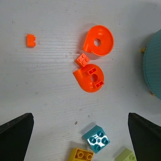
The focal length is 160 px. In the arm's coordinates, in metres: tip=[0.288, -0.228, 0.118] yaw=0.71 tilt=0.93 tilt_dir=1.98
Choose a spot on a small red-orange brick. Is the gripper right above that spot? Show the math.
Small red-orange brick: pixel (82, 60)
Spot straight below the gripper: (56, 108)
Gap right in the image ≈ 0.038 m
Gap up in the image ≈ 0.074 m
Image right, in the arm's axes = (cos(yaw), sin(yaw)) = (cos(0.71), sin(0.71)) = (0.758, 0.652)
Image up, in the arm's axes = (-sin(yaw), cos(yaw)) = (-0.652, 0.758)
Move = gap right × image right + gap up × image up = 0.038 × (0.758, 0.652) + 0.074 × (-0.652, 0.758) = (-0.019, 0.081) m
Goal = tip + move = (0.288, -0.228) + (-0.019, 0.081) = (0.269, -0.147) m
Distance to move = √((-0.019)² + 0.081²) = 0.083 m
Lined up (within 0.02 m)? 0.083 ≥ 0.02, so no
